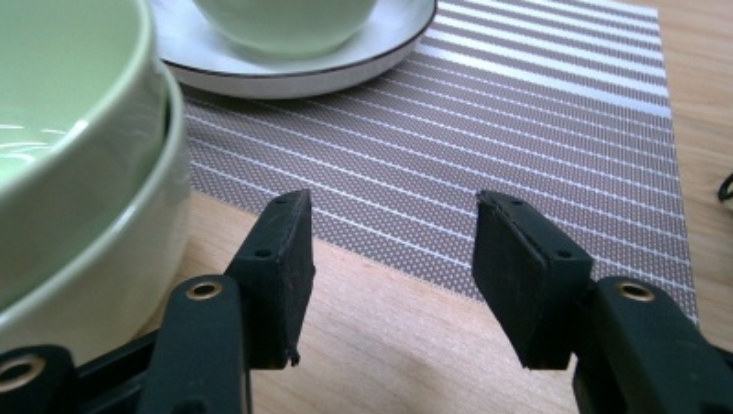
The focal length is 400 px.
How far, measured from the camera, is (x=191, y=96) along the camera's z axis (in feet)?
0.69

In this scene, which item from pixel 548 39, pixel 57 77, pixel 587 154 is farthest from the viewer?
pixel 548 39

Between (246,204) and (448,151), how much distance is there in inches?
3.81

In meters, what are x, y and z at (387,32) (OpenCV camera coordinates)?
(0.013, -0.106, 0.242)

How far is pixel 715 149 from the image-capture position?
0.21 meters

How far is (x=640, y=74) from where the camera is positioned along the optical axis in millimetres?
247

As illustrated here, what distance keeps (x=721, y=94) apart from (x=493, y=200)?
0.24 metres

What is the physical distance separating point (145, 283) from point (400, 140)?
5.09 inches

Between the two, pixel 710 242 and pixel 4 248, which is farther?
pixel 710 242

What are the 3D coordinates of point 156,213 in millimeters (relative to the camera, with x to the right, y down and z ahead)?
(-50, 2, 94)

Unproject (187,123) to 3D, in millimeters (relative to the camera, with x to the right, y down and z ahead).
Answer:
(-89, -42, 198)

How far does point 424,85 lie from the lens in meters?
0.23

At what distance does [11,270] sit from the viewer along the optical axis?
64mm

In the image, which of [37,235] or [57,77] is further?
[57,77]

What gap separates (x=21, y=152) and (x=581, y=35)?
1.049ft

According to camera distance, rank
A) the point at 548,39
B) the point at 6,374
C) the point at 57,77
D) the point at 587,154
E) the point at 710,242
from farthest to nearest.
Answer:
the point at 548,39
the point at 587,154
the point at 710,242
the point at 57,77
the point at 6,374

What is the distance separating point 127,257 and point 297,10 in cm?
13.7

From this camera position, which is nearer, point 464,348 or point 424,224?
point 464,348

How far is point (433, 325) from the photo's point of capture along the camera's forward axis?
0.447 feet

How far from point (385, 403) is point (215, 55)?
199 millimetres

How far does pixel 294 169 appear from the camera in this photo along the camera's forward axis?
179 mm

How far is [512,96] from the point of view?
0.737 feet

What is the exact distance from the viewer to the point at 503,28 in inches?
10.87
